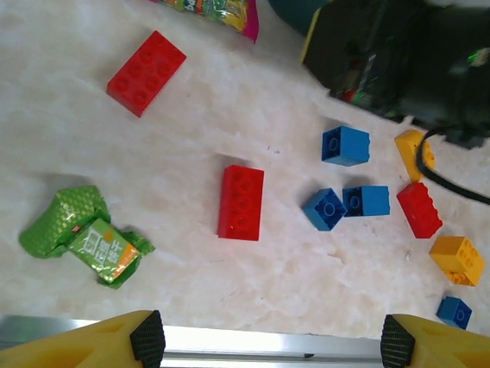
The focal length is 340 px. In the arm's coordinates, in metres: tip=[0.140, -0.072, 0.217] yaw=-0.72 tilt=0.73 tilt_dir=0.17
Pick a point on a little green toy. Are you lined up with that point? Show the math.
Little green toy: at (82, 237)
Going straight down, the gripper lands at: (145, 267)
Error right in the picture ≈ -0.047 m
Error up in the picture ≈ 0.024 m
Picture right, in the arm's axes = (cos(yaw), sin(yaw)) = (cos(-0.72), sin(-0.72)) = (0.752, -0.659)
Picture up, in the arm's axes = (-sin(yaw), cos(yaw)) = (0.659, 0.752)
Move = error right × picture right + error up × picture up = -0.047 × (0.752, -0.659) + 0.024 × (0.659, 0.752) = (-0.020, 0.049) m
New position = tip + move = (0.140, -0.072) + (-0.020, 0.049) = (0.120, -0.023) m
Length of the move = √((-0.020)² + 0.049²) = 0.053 m
Lined up (within 0.02 m)? 0.053 ≥ 0.02, so no
